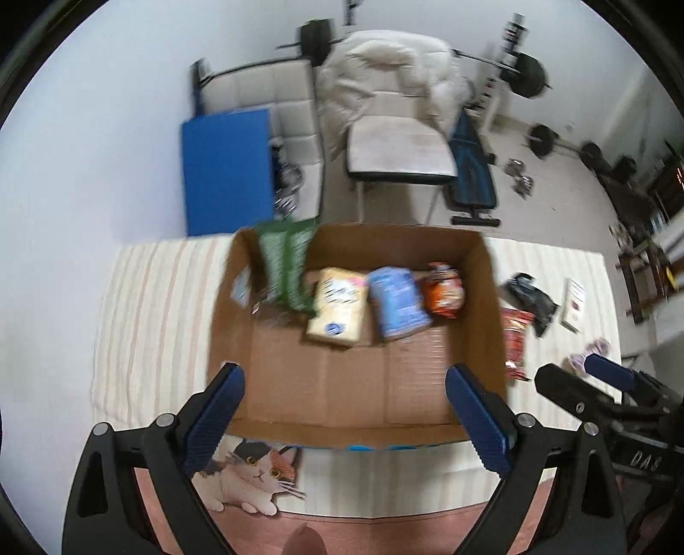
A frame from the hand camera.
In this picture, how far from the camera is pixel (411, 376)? 35 centimeters.
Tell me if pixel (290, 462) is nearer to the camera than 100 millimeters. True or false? False.
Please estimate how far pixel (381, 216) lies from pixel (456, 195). 42 centimeters.
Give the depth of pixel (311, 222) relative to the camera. 31 centimeters.
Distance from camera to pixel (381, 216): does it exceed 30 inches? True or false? True.
